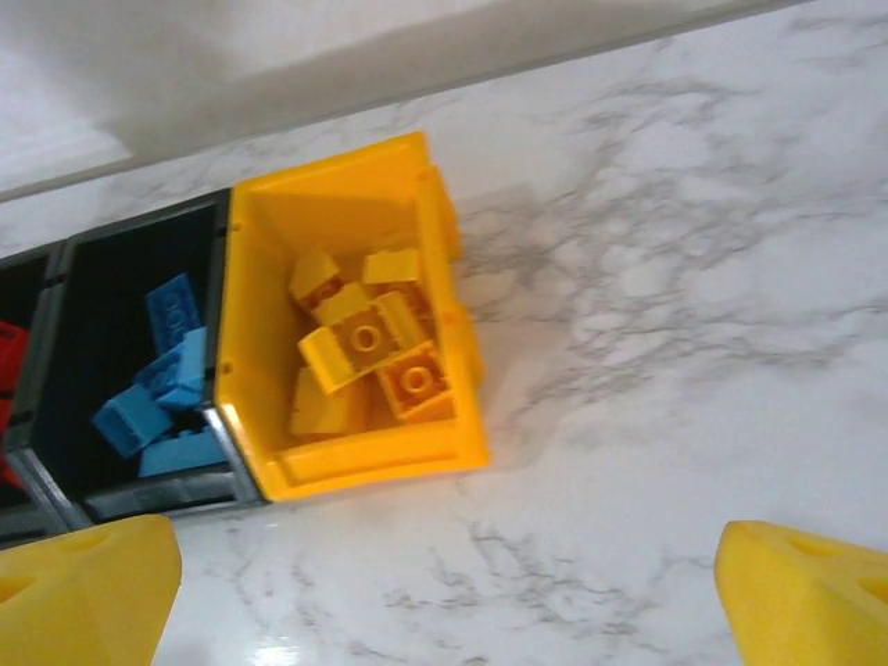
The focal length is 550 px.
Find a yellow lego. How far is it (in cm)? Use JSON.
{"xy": [322, 416], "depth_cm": 29.2}
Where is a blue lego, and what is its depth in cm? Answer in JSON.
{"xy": [131, 422], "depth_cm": 30.9}
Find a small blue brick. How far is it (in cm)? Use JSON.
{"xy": [174, 318], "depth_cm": 36.3}
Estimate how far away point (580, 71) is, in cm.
40.3
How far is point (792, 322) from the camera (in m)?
0.287
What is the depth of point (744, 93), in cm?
35.7
